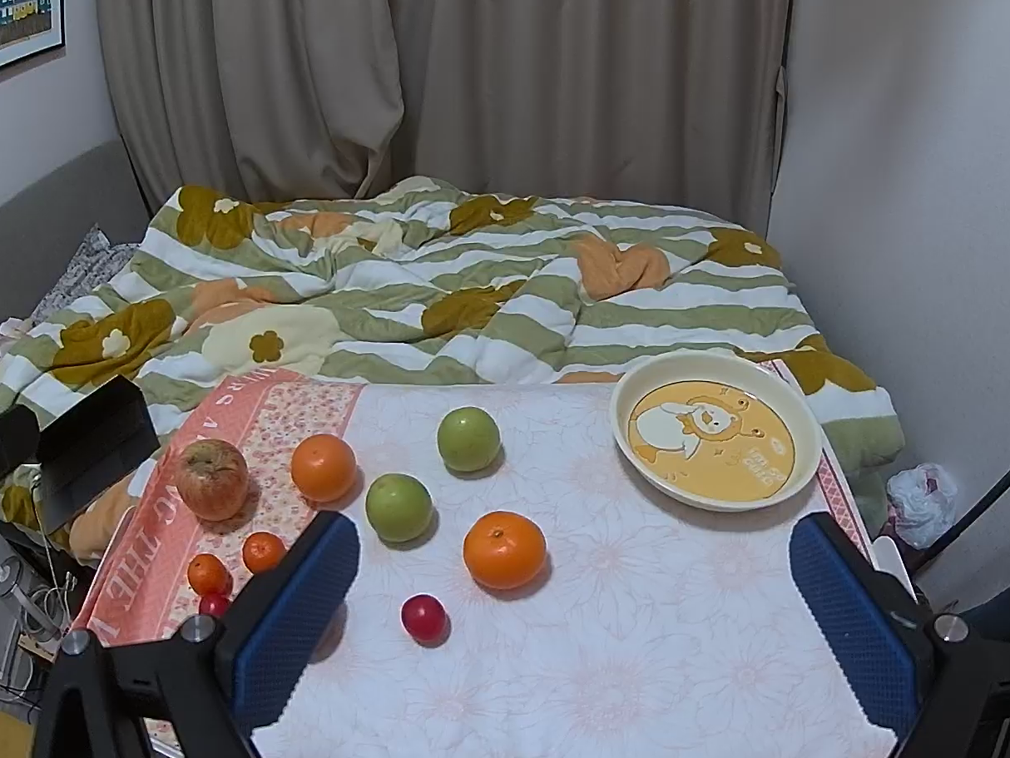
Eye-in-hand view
For this photo, is the green fruit at (466,438) or the cream plate at (710,428) closer to the camera? Tell me briefly.
=> Going with the green fruit.
Planning a pinch grasp: is the green fruit at (466,438) narrower than the 1 in finger gap? Reply YES or NO.
=> NO.
